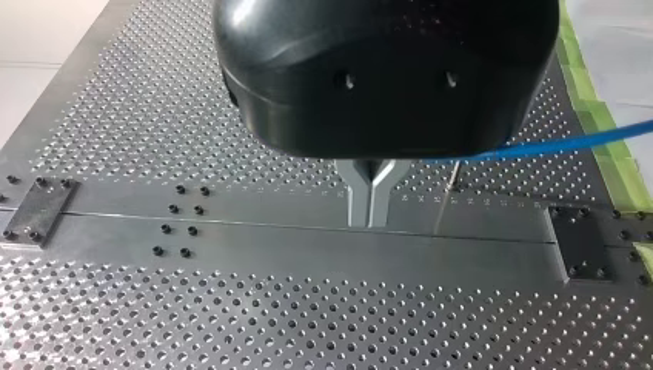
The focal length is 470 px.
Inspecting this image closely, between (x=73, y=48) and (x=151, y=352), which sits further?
(x=73, y=48)

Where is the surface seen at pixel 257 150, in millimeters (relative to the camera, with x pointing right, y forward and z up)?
(-99, 628, 66)

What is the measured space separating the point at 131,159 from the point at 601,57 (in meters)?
0.751

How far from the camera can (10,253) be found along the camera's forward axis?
20.38 inches

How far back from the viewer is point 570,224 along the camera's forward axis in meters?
0.550

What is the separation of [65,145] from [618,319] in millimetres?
691

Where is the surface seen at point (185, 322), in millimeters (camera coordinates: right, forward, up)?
(-146, 468, -123)

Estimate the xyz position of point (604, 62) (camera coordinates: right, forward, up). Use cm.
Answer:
(44.8, 77.2, 22.5)

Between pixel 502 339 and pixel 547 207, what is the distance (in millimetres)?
192

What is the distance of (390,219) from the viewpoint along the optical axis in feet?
1.820

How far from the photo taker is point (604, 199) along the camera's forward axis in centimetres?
57.8

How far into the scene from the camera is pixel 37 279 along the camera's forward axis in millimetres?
498

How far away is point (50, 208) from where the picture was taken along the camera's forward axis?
0.552 meters

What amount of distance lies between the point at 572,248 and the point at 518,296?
0.309 ft

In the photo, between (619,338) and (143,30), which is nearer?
(619,338)

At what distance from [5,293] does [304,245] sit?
0.314m

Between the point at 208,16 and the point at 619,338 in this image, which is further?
the point at 208,16

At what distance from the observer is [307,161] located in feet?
2.019

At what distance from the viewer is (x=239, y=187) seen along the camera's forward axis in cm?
58.5

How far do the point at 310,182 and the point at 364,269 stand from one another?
141 millimetres

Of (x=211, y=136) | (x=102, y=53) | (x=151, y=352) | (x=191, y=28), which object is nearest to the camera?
(x=151, y=352)

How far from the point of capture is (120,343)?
45.5 cm

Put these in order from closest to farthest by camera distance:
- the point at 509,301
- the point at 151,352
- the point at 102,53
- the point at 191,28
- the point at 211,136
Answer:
the point at 151,352
the point at 509,301
the point at 211,136
the point at 102,53
the point at 191,28
